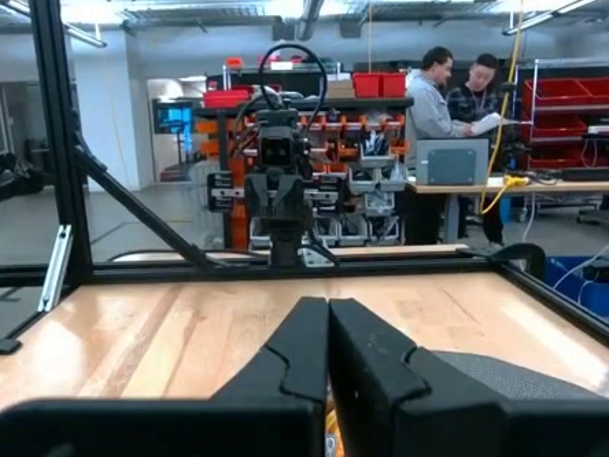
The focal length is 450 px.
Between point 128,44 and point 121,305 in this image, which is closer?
point 121,305

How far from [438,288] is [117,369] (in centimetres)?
46.9

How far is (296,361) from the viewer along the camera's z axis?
7.1 centimetres

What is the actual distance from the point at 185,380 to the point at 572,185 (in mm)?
2116

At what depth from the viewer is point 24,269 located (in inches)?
29.67

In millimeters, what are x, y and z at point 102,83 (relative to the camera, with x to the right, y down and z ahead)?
(-2132, -1531, 4642)

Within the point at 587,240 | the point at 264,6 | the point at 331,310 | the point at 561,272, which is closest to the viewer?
the point at 331,310

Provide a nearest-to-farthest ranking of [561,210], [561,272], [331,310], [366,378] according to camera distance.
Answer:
1. [366,378]
2. [331,310]
3. [561,272]
4. [561,210]

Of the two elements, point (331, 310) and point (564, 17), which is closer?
point (331, 310)

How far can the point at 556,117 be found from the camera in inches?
136.94

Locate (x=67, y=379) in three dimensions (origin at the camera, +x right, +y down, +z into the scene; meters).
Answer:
(-0.253, 0.162, 0.467)

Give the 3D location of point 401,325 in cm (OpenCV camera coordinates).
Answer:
(12.3, 12.4, 58.0)

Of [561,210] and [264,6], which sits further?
[264,6]

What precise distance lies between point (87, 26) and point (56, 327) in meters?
4.984

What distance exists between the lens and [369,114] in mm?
2206

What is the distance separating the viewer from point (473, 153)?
2181 mm

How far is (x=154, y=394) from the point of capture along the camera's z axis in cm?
44.1

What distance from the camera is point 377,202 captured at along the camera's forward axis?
2.130m

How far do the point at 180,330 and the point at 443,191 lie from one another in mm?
1811

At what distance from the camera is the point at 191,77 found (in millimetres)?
4772

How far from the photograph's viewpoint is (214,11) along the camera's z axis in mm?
4662

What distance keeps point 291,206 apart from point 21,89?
201.09 inches

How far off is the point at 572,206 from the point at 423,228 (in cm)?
219.8
